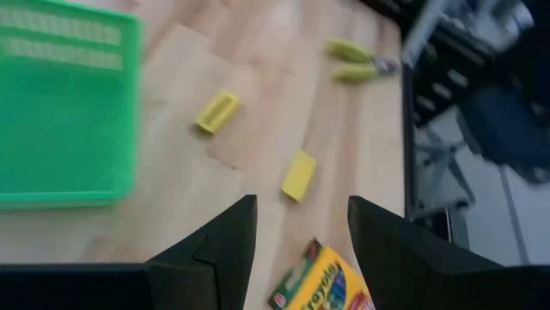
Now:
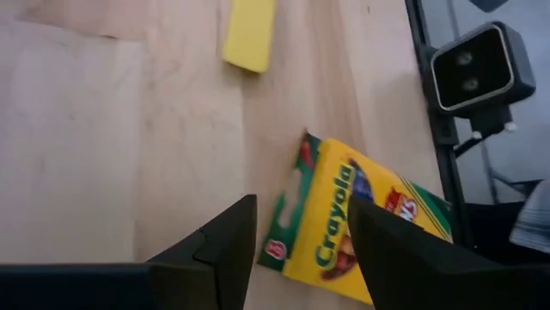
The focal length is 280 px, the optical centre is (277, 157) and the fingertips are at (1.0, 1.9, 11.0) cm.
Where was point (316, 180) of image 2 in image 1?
[313, 267]
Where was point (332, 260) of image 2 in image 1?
out of view
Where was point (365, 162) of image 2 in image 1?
[346, 267]
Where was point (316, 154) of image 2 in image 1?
[318, 253]
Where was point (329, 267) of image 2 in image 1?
out of view
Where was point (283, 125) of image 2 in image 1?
[303, 232]
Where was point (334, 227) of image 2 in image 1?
[316, 298]
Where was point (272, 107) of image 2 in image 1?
[301, 221]
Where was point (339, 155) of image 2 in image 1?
[330, 257]
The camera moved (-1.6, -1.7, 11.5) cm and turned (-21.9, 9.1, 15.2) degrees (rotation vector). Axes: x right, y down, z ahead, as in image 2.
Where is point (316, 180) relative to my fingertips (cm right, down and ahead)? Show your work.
Match in image 1: (313, 267)
Lens distortion: small
Without the rotation = (313, 267) rotated by (21.9, -9.1, -15.2) degrees = (279, 149)
Shift in x = 279 − 316 = -37 px
Pixels from centre = 279 − 277 = 2 px
Depth = (focal length × move right − pixels from centre × move ahead) / shift = (280 × (-1.6) − 2 × 11.5) / (-37) = (-448 − 23) / (-37) = -471 / (-37) = 12.7 cm
Right of the camera = (x − centre x) × depth / focal length = (316 − 277) × 12.7 / 280 = 1.8 cm
Down from the camera = (y − centre y) × depth / focal length = (180 − 157) × 12.7 / 280 = 1.0 cm
Offset = (right, down, depth) − fingertips = (1.8, 1.0, 12.7) − (1.0, 1.9, 11.0) = (0.8, -0.9, 1.7) cm
Between the fingers? no
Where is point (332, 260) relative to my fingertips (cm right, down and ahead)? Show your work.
Match in image 1: out of view, so can't triangulate
Depth ≈ 12.4 cm
Right of the camera = (x − centre x) × depth / focal length = (332 − 277) × 12.4 / 280 = 2.4 cm
Down from the camera = (y − centre y) × depth / focal length = (260 − 157) × 12.4 / 280 = 4.6 cm
Offset = (right, down, depth) − fingertips = (2.4, 4.6, 12.4) − (1.0, 1.9, 11.0) = (1.4, 2.7, 1.4) cm
Between the fingers? no
